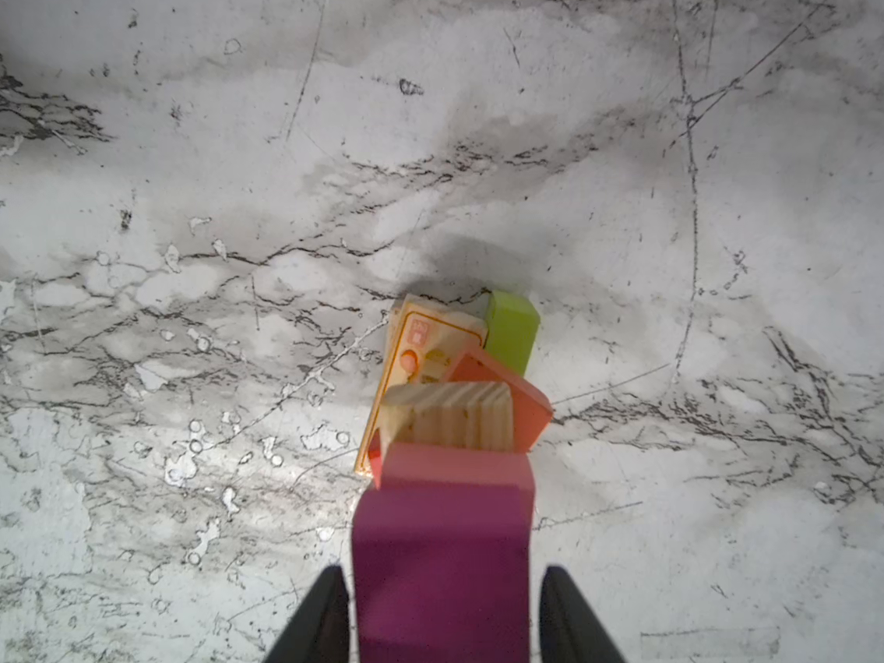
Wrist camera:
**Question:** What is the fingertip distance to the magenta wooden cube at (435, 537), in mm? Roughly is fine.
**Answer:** 17 millimeters.

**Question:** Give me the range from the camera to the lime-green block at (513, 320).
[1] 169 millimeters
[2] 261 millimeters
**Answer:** [1]

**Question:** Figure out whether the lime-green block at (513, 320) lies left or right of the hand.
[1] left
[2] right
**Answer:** [2]

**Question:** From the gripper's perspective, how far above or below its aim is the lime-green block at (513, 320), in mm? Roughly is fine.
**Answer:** 6 millimeters up.

